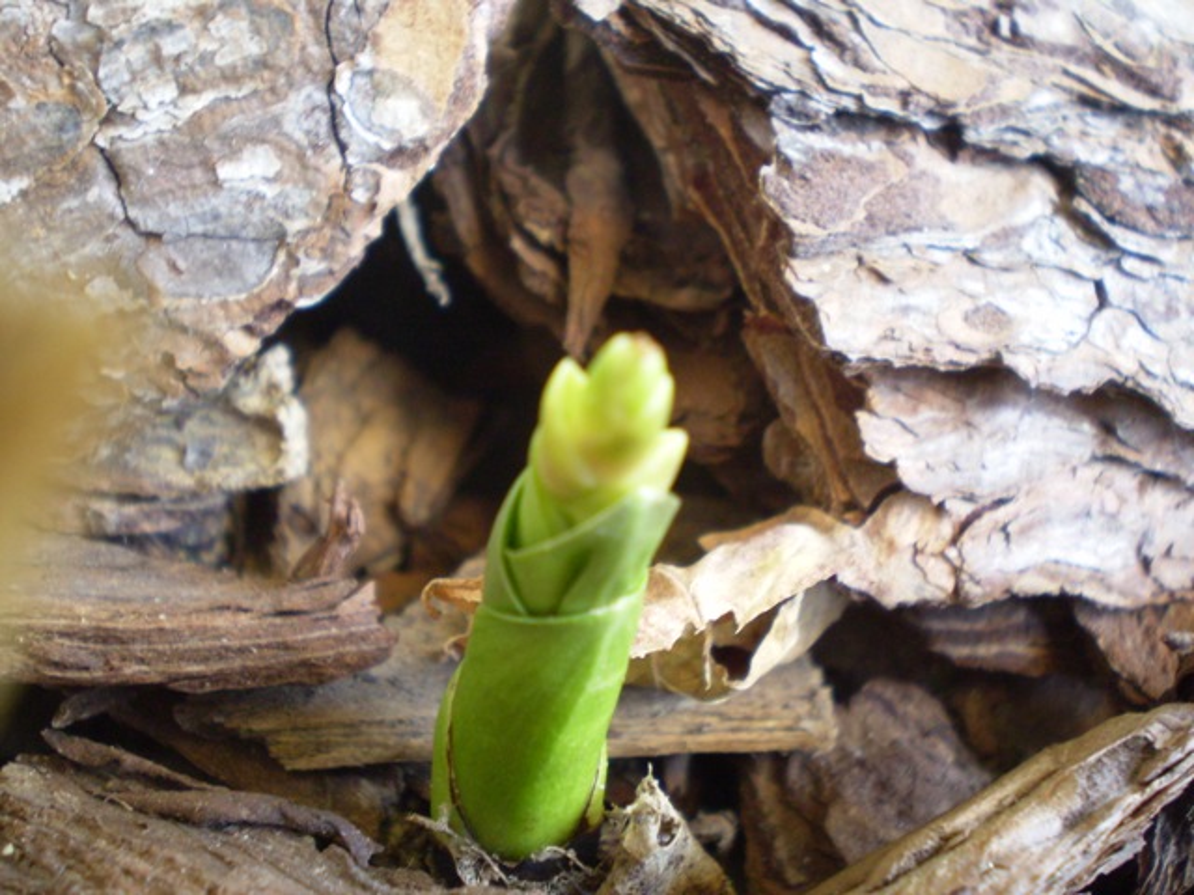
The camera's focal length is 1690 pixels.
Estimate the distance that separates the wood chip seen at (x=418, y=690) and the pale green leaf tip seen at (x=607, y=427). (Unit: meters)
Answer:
0.053 meters
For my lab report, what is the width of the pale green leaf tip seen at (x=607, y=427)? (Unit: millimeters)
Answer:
9 millimeters
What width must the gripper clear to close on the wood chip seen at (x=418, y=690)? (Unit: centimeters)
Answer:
1.2 centimeters
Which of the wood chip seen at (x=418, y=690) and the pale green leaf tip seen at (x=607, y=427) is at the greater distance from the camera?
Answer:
the wood chip
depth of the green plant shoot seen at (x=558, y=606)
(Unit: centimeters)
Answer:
11.5 centimeters
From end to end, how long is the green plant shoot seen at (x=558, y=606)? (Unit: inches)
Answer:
1.4 inches
